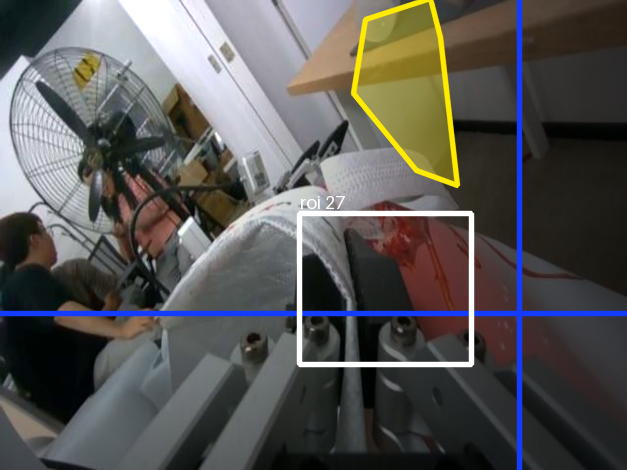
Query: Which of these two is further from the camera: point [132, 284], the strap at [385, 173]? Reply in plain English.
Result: Point [132, 284], by depth.
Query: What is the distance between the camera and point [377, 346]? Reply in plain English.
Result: Somewhere near 3.8 inches.
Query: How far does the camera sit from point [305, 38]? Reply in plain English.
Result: The camera is 47.3 inches from point [305, 38].
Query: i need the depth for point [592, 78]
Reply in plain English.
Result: The camera is 35.2 inches from point [592, 78].
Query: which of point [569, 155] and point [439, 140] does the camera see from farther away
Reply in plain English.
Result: Point [439, 140] is the farther one.
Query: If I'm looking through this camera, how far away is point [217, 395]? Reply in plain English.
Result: Roughly 2.9 inches from the viewpoint.
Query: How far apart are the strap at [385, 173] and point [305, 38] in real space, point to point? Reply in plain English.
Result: Somewhere around 45.4 inches.
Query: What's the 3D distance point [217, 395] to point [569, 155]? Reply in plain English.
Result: I get 51.2 inches.
